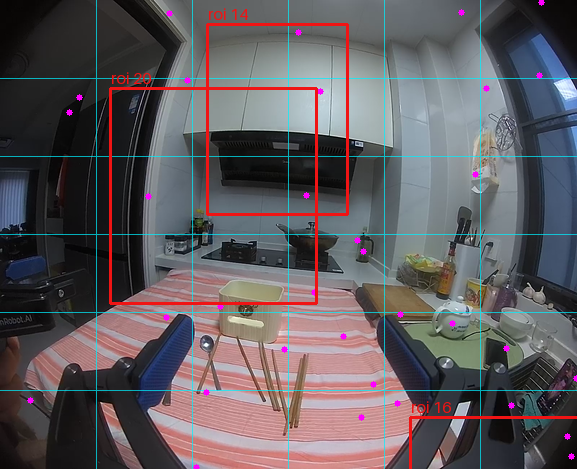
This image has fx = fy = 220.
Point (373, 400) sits 13.3 in from the camera.
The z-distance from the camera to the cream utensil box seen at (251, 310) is 20.8 in.
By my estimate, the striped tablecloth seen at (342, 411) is 12.5 in from the camera.
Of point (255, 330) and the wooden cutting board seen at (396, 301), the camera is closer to point (255, 330).
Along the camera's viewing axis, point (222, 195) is 60.8 in out.
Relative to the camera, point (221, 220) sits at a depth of 62.1 in.
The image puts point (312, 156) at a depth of 50.3 in.
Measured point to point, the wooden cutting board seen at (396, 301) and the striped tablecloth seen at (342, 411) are 18.6 in apart.
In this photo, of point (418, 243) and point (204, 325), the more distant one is point (418, 243).
